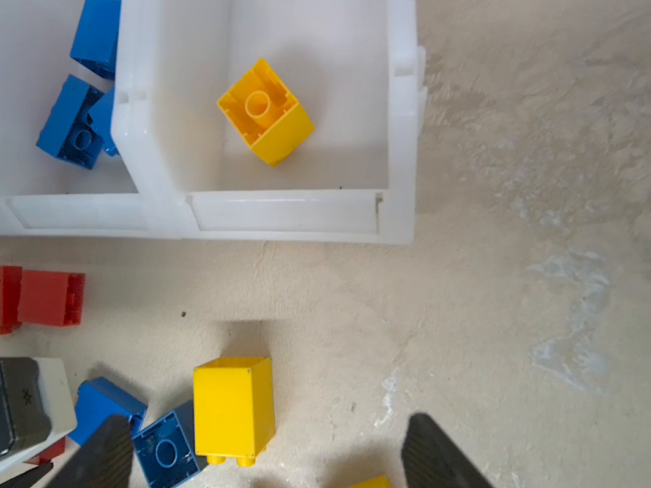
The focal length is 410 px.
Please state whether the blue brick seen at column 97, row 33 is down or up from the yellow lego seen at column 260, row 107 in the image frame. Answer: up
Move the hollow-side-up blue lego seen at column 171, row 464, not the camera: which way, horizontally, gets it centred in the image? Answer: right
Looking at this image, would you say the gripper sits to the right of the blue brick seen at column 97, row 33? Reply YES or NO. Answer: YES
